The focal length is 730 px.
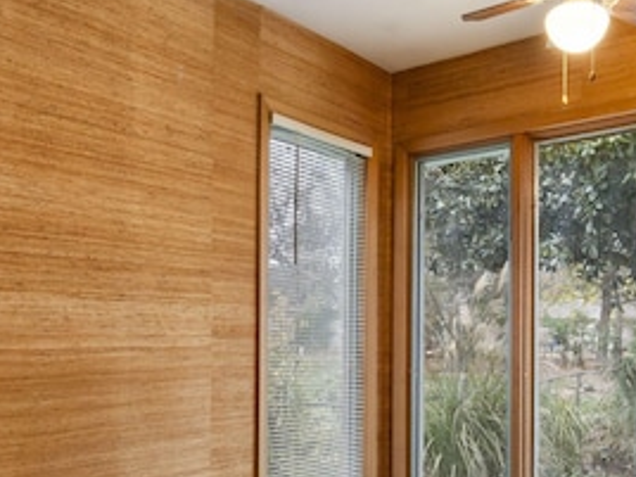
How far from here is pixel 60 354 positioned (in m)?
2.69

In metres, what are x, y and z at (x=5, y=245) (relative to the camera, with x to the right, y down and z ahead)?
(-0.96, 0.04, 2.61)

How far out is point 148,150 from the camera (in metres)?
3.02

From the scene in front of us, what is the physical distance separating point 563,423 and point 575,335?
0.43 metres

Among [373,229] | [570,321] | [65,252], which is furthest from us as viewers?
[373,229]

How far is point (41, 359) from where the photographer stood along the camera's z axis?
2.64m

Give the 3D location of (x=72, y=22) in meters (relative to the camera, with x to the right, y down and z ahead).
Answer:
(-0.80, -0.72, 2.88)

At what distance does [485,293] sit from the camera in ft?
11.9

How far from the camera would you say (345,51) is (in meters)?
3.87

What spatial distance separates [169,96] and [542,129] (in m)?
1.64

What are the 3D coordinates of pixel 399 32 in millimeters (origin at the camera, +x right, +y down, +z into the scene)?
(413, -957, 3613)

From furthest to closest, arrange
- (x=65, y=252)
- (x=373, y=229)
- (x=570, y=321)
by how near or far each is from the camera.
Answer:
1. (x=373, y=229)
2. (x=570, y=321)
3. (x=65, y=252)

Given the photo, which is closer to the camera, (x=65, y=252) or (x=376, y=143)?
(x=65, y=252)

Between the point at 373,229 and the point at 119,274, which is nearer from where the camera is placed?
the point at 119,274

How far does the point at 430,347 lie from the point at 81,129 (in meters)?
1.93

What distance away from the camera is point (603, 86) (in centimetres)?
320

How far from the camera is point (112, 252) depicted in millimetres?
2870

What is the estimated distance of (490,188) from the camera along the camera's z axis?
12.1ft

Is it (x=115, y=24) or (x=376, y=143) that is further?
(x=376, y=143)

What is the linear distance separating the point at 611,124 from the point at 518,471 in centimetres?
168

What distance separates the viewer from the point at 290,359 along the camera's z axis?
3.46 meters

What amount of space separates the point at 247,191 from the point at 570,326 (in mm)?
1585

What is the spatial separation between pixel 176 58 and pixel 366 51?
1.08m
